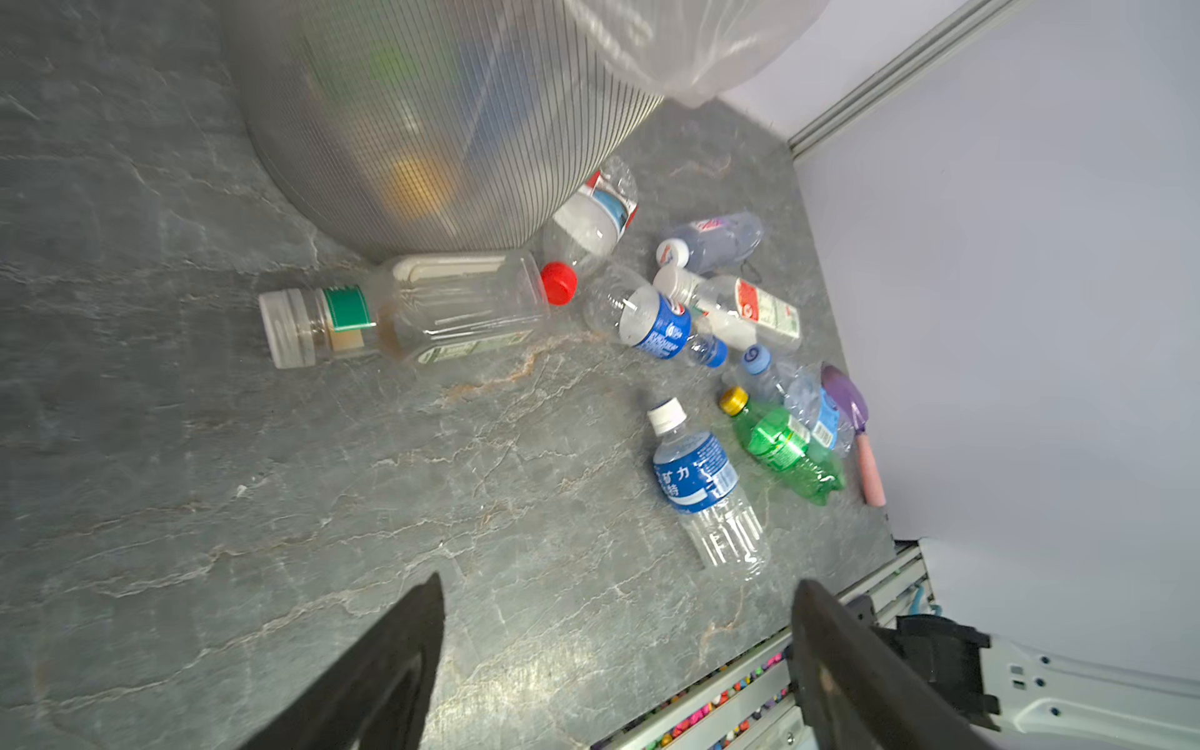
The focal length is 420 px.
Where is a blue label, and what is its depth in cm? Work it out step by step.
Pixel: (697, 477)
Edge pixels: (665, 494), (729, 461)
Size in pixels = √((729 − 665)² + (494 − 461)²) = 72 px
Real size ≈ 6.2 cm
Distance from the camera = focal length × real size / size in pixels = 420 × 6.2 / 72 = 36.2 cm
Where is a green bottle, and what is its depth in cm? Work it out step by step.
Pixel: (772, 435)
Edge pixels: (727, 392), (831, 491)
Size in pixels = √((831 − 727)² + (491 − 392)²) = 144 px
Real size ≈ 15.8 cm
Distance from the camera = focal length × real size / size in pixels = 420 × 15.8 / 144 = 46.1 cm
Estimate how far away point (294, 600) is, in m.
0.230
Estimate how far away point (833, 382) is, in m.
0.650
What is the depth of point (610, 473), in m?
0.375
